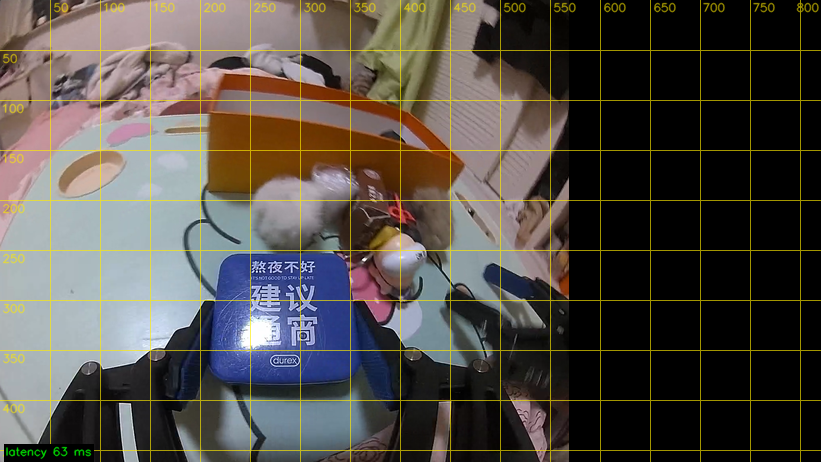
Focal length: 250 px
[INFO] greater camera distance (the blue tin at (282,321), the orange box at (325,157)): The orange box
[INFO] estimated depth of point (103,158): 8.0 inches
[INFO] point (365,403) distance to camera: 4.0 inches
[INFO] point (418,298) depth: 6.2 inches
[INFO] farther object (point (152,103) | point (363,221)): Point (152,103)
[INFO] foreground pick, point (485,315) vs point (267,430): Point (267,430)
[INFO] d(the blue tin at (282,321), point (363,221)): 3.3 inches
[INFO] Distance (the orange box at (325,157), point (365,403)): 6.4 inches
